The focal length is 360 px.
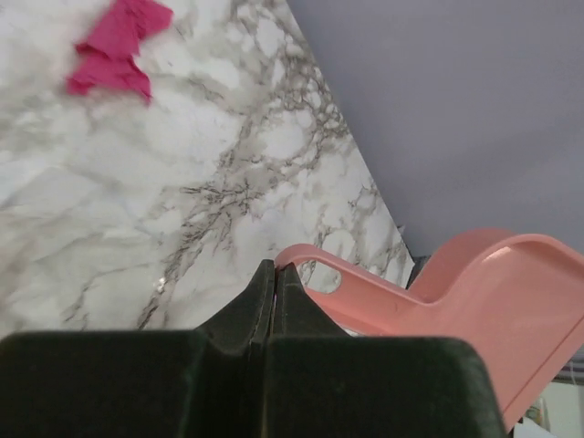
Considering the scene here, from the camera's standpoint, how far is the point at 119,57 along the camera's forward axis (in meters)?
0.26

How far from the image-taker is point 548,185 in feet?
1.66

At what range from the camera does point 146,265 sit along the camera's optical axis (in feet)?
0.89

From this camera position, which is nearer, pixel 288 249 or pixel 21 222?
pixel 288 249

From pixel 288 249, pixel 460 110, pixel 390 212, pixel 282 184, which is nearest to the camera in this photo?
pixel 288 249

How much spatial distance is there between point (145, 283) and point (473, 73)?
0.46m

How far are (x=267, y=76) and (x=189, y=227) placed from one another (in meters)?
0.21

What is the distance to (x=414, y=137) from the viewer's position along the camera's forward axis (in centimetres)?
54.9

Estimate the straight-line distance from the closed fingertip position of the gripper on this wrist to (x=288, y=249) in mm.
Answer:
10

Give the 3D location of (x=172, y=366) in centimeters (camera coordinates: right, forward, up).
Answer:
(-1.2, 3.4, -1.4)

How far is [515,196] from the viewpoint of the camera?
0.54 metres

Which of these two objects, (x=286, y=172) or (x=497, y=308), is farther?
(x=286, y=172)

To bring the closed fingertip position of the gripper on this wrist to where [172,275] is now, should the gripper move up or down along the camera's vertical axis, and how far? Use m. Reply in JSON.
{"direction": "down", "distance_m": 0.023}

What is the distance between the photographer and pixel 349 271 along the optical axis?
0.489ft

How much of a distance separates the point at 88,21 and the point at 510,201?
57.4 centimetres

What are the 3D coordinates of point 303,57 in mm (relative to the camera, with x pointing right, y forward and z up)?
(12, 468, 219)

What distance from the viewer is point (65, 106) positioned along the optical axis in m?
0.24

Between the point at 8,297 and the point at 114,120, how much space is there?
14.3cm

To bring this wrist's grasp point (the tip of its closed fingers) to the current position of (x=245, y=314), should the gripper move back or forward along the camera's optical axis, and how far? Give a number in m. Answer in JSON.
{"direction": "back", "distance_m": 0.061}

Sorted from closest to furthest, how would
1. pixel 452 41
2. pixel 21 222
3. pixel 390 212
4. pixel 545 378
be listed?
pixel 21 222 < pixel 545 378 < pixel 452 41 < pixel 390 212

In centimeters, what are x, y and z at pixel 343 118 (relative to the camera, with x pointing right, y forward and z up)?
(7.9, 57.5, 16.9)

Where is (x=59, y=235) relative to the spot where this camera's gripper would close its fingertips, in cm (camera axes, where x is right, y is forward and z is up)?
(-12.7, 5.1, 1.2)

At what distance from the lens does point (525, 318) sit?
0.661 feet

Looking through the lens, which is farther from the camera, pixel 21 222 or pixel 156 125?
pixel 156 125

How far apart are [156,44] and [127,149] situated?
0.10 m

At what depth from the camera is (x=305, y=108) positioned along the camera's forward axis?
45.6cm

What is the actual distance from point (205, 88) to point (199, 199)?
0.11 meters
